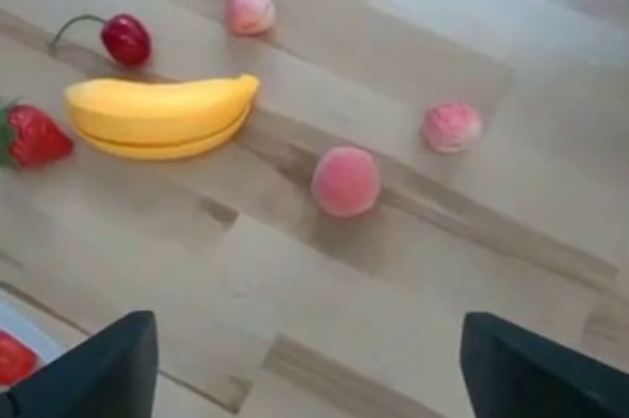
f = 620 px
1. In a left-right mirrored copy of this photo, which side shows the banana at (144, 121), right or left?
right
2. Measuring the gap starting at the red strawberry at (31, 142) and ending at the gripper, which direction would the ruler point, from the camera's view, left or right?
right
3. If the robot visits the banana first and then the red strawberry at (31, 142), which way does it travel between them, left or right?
left
